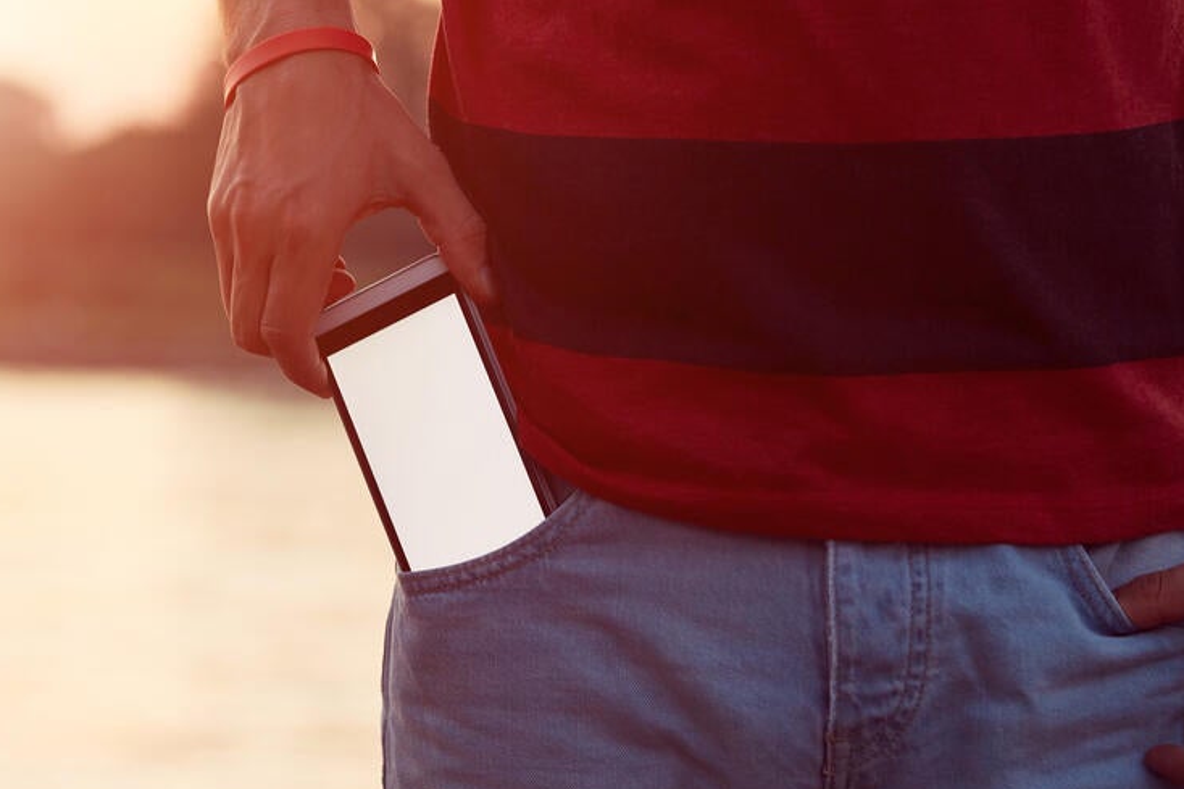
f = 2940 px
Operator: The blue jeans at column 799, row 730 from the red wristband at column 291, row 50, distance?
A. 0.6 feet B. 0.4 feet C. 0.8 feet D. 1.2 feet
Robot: D.
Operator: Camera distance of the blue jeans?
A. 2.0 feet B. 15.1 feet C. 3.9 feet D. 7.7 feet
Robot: C.
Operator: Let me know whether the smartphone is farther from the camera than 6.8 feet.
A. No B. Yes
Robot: A.
